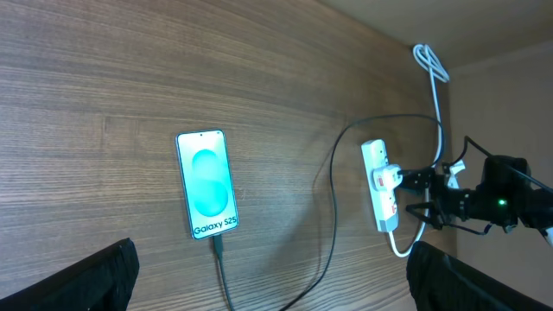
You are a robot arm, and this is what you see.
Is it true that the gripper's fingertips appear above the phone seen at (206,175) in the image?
No.
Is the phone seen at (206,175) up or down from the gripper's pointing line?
You'd move down.
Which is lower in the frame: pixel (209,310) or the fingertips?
In the frame, pixel (209,310) appears lower than the fingertips.
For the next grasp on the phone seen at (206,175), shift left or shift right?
The phone seen at (206,175)? left.
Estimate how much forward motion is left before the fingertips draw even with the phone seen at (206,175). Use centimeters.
The phone seen at (206,175) is 26.2 cm ahead.
